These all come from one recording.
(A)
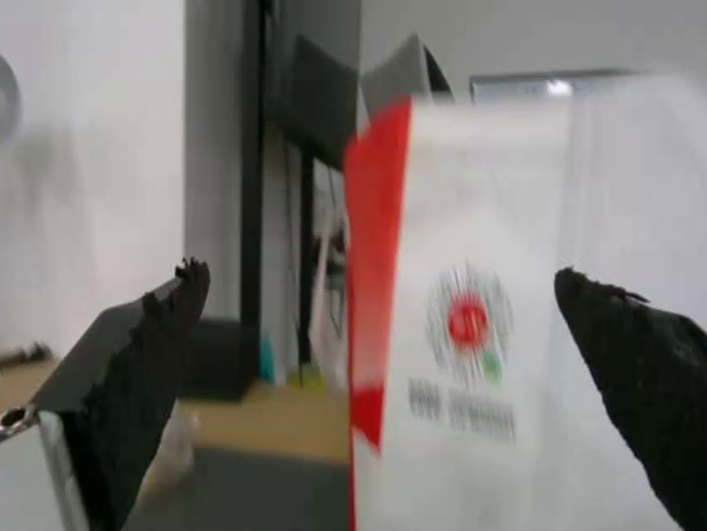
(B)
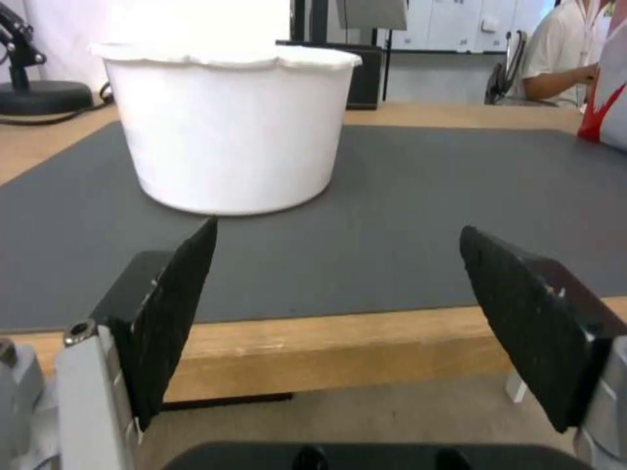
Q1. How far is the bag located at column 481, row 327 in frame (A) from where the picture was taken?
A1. 21.4 centimeters.

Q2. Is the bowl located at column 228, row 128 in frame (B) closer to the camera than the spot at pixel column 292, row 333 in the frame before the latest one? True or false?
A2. True.

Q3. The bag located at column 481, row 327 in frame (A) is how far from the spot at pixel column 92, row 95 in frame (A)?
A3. 96.3 centimeters.

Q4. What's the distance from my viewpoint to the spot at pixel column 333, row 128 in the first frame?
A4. 126.6 centimeters.

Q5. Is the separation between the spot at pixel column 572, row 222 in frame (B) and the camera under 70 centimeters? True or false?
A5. True.

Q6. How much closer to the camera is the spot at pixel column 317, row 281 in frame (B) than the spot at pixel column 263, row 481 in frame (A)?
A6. 30.2 centimeters.

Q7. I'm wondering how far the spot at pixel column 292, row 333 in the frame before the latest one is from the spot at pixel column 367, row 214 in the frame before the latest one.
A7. 126.2 centimeters.

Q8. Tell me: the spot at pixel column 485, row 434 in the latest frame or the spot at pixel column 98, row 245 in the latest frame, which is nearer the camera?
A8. The spot at pixel column 98, row 245 in the latest frame.

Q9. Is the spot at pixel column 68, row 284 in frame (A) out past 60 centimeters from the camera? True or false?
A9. True.

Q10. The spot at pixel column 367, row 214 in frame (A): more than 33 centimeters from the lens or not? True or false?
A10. False.

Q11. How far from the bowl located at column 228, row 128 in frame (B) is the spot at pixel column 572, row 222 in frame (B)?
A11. 31.5 centimeters.

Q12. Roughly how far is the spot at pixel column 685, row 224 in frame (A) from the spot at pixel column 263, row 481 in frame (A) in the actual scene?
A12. 46.8 centimeters.

